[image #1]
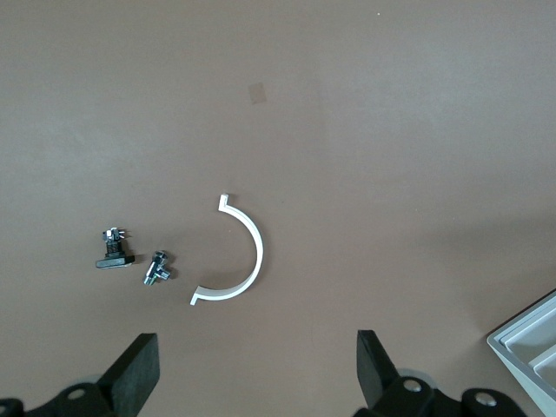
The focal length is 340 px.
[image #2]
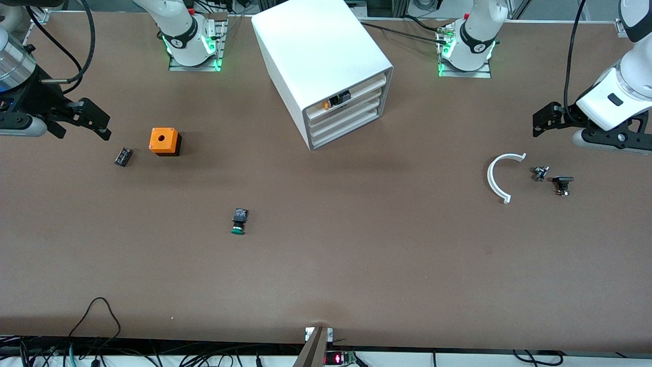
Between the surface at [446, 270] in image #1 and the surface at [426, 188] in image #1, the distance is 14 cm.
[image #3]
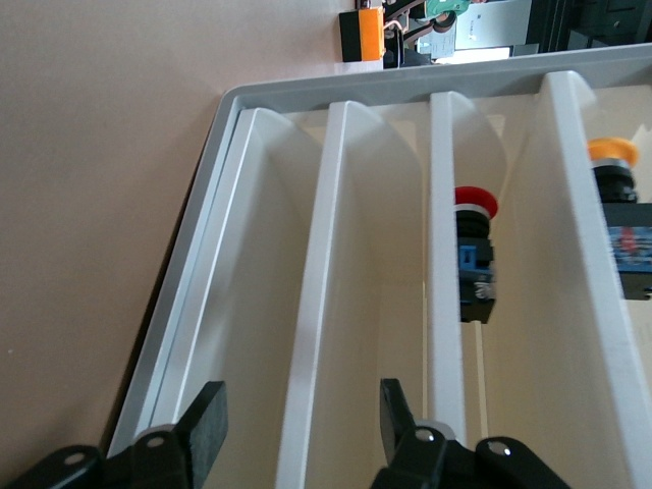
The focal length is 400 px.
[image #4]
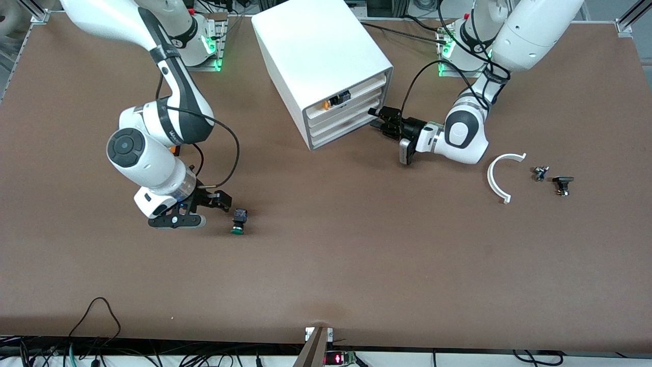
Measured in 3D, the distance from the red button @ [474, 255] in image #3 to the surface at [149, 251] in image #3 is 18 cm.
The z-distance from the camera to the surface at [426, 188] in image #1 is 54 cm.
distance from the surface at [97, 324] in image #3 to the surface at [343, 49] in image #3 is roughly 63 cm
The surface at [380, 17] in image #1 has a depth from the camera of 50 cm.
